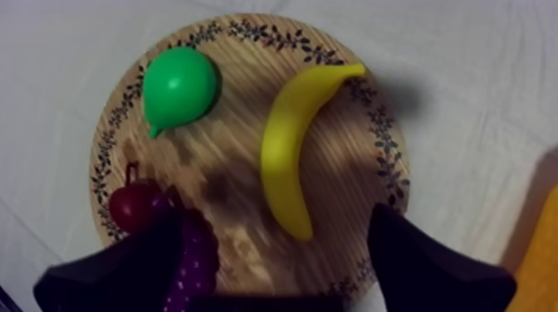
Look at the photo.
Looking at this photo, what's the depth of the spot at column 371, row 163?
~0.258 metres

Depth of the spot at column 310, row 85 from the viewer?
~0.241 metres

Could you estimate how far the spot at column 512, row 231 is from the camera?
~0.249 metres

Range to the spot at column 498, row 97?
~0.257 metres

From where this photo was taken, how far away is the spot at column 113, row 198?
~0.249 metres

What's the camera depth reading for the spot at column 468, row 50?
~0.262 metres

The spot at column 498, row 97 from the spot at column 113, row 198, distance?
~0.364 metres

So how far away from us is the spot at column 485, row 230 in this picture?
~0.252 metres

